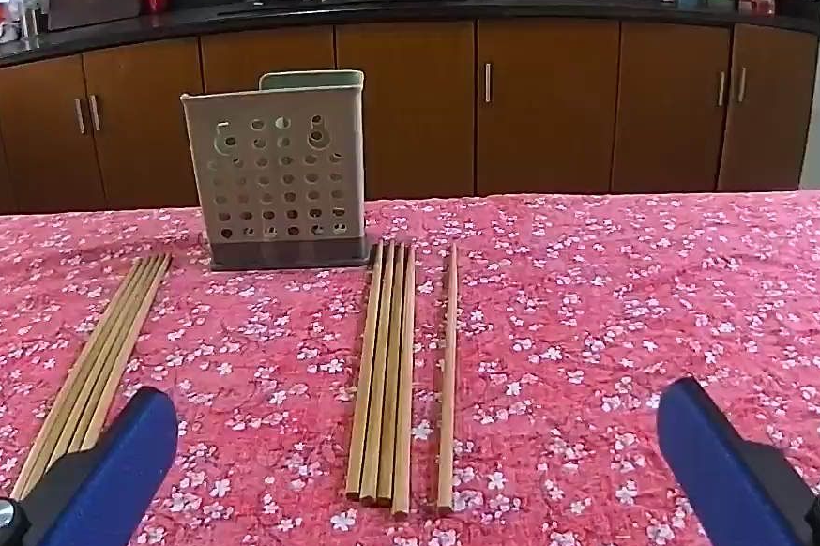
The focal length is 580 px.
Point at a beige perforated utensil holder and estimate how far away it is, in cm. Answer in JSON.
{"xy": [280, 186], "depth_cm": 42.4}
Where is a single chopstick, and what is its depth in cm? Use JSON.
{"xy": [448, 378], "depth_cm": 32.0}
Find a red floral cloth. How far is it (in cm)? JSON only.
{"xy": [749, 345], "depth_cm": 33.5}
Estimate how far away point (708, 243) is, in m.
0.48
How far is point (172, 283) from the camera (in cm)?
42.4
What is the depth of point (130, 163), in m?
1.58
